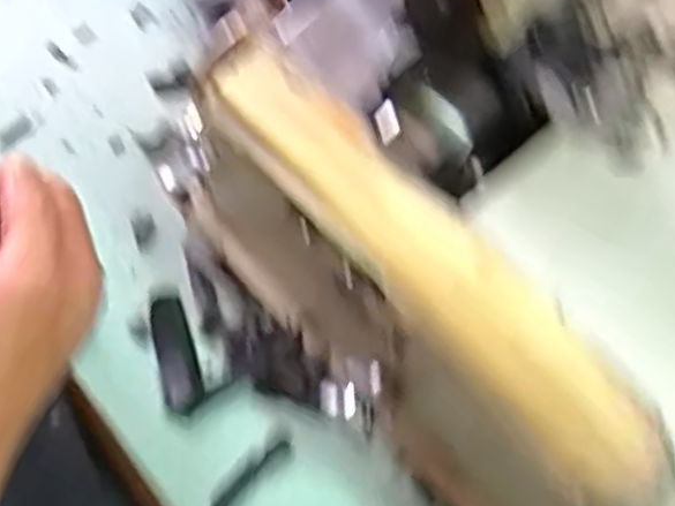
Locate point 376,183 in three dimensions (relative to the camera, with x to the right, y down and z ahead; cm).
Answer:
(1.6, -2.9, 34.7)

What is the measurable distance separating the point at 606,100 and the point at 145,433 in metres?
0.286

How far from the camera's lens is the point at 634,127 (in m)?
0.351

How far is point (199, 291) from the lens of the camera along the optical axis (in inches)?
18.55

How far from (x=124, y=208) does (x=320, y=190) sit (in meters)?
0.186

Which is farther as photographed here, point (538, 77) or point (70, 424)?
point (70, 424)

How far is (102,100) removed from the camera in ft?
1.684

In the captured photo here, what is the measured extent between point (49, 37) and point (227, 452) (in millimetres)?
291

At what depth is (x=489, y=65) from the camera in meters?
0.355

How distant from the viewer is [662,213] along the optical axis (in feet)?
1.116

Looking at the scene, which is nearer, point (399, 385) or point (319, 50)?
point (319, 50)

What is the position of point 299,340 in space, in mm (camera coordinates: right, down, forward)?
(-21, 49, 457)

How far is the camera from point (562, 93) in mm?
359

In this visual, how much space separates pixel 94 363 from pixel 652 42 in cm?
32.8

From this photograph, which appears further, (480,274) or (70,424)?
(70,424)

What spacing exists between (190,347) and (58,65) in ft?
0.681

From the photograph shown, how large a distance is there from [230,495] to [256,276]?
0.119 m

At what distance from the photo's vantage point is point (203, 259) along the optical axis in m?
0.479

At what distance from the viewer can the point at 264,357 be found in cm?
45.7

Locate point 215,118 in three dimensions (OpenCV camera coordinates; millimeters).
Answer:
(-55, -61, 373)

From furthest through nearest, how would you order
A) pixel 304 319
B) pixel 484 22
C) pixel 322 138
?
1. pixel 304 319
2. pixel 322 138
3. pixel 484 22

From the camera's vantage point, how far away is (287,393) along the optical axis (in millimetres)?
450

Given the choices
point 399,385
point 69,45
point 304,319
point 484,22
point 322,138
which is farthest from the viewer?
point 69,45
